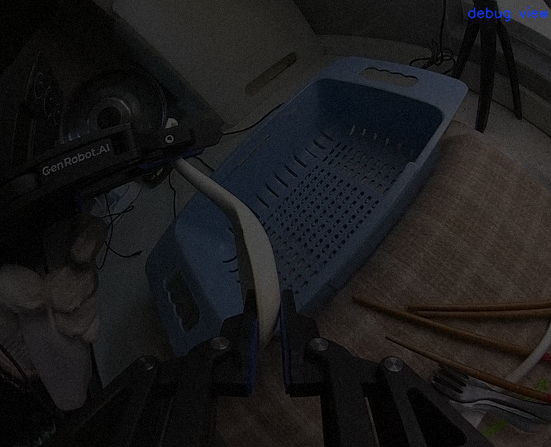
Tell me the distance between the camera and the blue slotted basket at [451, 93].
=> 0.157 m
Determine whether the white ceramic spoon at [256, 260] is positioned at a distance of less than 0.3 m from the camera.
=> yes
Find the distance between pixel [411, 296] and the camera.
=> 0.158 m
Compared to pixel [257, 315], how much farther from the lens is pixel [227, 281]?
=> 0.149 m
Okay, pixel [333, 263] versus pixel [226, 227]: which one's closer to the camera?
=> pixel [333, 263]
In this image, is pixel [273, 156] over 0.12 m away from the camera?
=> yes
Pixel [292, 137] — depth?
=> 0.284 m
